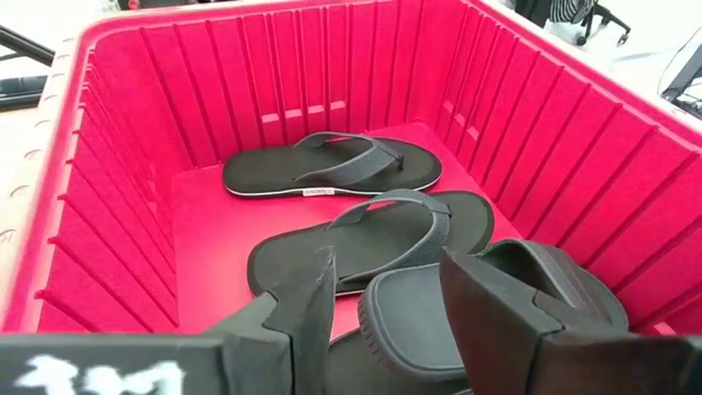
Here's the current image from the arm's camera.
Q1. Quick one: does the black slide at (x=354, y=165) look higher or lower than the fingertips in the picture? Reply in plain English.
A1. The black slide at (x=354, y=165) is higher in the picture.

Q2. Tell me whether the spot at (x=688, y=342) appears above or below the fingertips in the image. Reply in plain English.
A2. The spot at (x=688, y=342) appears below the fingertips in the image.

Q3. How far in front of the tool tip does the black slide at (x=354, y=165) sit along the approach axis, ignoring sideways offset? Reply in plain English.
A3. Along the tool axis, the black slide at (x=354, y=165) sits beyond the tool tip by 32cm.

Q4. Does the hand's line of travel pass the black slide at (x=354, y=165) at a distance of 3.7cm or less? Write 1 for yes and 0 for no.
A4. 0

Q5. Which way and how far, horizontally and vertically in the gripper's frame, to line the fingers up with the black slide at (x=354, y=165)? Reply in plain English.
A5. To line the gripper up with the black slide at (x=354, y=165) in its own frame, it should move 1cm left and 6cm down.

